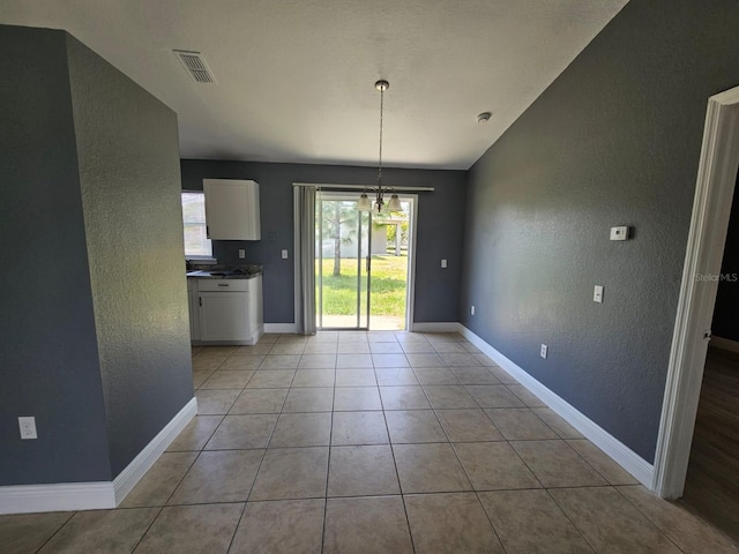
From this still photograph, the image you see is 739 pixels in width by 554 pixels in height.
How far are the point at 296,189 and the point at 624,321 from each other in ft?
12.5

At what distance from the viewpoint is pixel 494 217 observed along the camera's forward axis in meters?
3.54

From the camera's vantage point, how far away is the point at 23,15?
1.70 metres

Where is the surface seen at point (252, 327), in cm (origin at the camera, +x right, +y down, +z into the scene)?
(-156, 67, 389)

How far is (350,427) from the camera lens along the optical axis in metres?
2.18

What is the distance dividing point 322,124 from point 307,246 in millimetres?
1659

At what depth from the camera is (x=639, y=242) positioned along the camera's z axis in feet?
5.78

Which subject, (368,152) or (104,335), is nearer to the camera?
(104,335)

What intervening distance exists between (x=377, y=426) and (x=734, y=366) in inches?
165

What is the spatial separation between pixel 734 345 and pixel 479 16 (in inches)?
199

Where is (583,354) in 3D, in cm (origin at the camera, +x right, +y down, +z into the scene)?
(160, 58, 218)

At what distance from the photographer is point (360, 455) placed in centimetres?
189

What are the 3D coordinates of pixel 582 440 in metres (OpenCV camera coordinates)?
(1.52, 1.17, 2.09)

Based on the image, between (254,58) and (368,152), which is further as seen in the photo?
(368,152)

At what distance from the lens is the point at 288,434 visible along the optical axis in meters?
2.09

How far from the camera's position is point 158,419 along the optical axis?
6.15 ft

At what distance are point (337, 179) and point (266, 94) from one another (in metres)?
1.67

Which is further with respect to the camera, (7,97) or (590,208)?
(590,208)

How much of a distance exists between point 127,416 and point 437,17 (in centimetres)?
306

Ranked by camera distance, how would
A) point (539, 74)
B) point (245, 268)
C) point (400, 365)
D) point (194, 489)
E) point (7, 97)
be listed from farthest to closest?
point (245, 268), point (400, 365), point (539, 74), point (194, 489), point (7, 97)

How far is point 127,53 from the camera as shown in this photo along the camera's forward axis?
6.83 ft

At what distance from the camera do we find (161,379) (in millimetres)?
1896

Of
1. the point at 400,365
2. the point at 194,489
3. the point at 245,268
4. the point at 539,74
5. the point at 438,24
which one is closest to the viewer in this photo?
the point at 194,489
